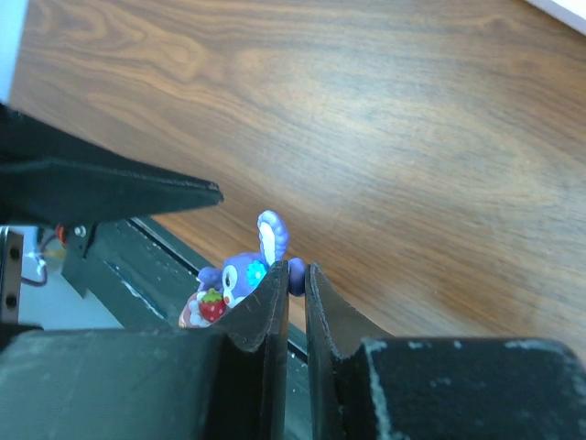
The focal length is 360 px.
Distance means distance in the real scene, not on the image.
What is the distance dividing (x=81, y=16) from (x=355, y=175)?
0.47 m

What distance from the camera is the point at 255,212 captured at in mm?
322

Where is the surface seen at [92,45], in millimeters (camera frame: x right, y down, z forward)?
(-275, -237, 469)

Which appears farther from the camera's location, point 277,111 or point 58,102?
point 58,102

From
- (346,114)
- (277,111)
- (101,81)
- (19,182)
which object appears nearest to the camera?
(19,182)

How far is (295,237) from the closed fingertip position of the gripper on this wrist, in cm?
15.0

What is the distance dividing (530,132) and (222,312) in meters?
0.20

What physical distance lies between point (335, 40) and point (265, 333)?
0.27m

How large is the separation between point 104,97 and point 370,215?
38.5 cm

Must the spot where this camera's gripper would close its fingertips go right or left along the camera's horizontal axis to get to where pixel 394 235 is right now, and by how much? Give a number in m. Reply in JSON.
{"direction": "right", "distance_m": 0.068}

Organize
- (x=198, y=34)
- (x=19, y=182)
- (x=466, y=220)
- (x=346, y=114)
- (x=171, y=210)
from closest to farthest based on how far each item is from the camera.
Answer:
(x=19, y=182), (x=171, y=210), (x=466, y=220), (x=346, y=114), (x=198, y=34)

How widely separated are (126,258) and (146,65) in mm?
222

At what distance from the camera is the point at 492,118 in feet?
0.73

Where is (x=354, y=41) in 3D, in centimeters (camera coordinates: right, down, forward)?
(4.1, -14.0, 27.2)

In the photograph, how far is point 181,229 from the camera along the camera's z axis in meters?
0.37

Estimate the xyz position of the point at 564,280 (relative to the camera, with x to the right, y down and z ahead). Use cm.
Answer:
(15.1, 3.1, 20.3)

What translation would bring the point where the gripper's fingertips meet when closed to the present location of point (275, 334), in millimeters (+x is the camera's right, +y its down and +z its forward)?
(-4, 5, -73)

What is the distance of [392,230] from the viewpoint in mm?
256

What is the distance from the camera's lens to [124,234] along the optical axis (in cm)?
42.1

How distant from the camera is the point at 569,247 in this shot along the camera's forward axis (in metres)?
0.20

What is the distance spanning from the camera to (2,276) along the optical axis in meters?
0.14

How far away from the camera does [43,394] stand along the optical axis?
0.03m

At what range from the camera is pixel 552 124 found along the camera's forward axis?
0.21 meters

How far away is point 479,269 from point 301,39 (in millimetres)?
224

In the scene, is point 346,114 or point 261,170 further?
point 261,170

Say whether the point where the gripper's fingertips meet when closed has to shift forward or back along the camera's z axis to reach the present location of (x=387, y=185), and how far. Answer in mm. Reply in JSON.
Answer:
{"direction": "forward", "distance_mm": 109}
